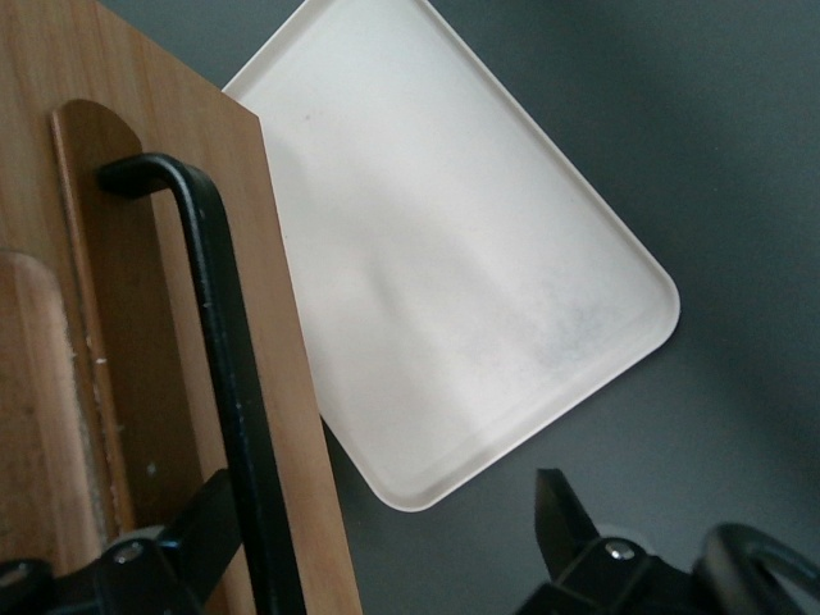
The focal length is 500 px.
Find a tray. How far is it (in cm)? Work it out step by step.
Pixel: (474, 288)
Edge pixels: (274, 36), (549, 423)
Apparent size = √((549 - 274)² + (423 - 36)²) = 475 px
Physical size ≈ 38.3 cm
Depth = focal length × physical size / apparent size = 500 × 38.3 / 475 = 40.3 cm
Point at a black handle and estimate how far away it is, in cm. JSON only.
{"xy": [137, 176], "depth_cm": 14.3}
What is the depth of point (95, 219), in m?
0.141
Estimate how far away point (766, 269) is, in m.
0.323
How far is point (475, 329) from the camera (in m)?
0.375
